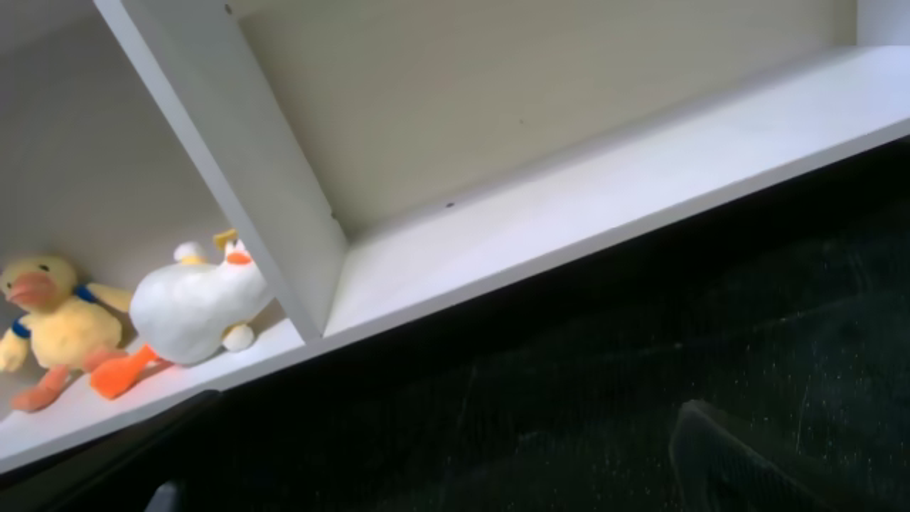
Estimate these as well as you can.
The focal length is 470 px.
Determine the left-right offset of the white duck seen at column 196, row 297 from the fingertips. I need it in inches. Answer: left 7.5
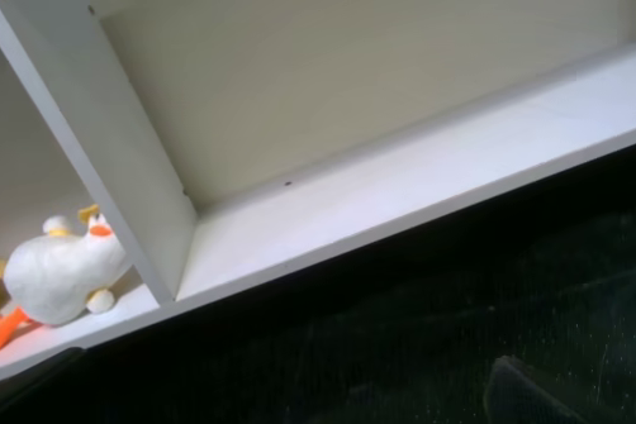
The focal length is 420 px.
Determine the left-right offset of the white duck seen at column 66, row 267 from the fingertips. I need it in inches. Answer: left 7.4
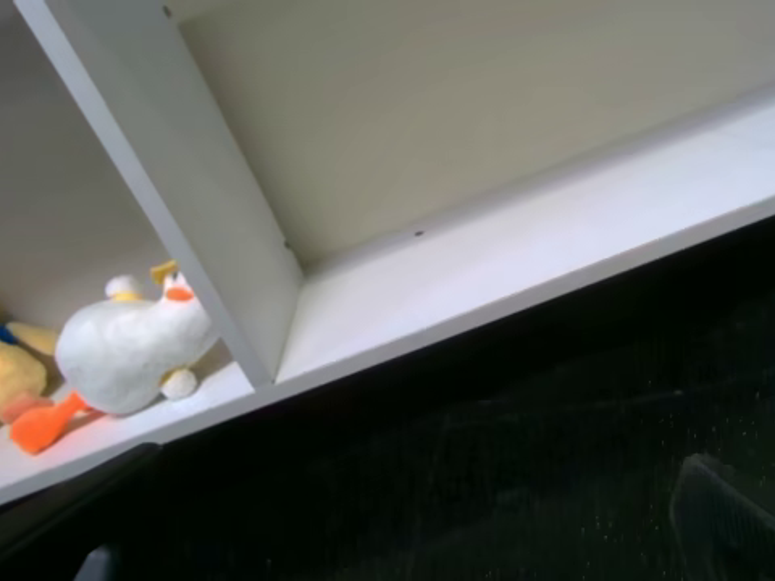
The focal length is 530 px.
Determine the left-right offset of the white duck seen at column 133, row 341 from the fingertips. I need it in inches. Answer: left 7.5
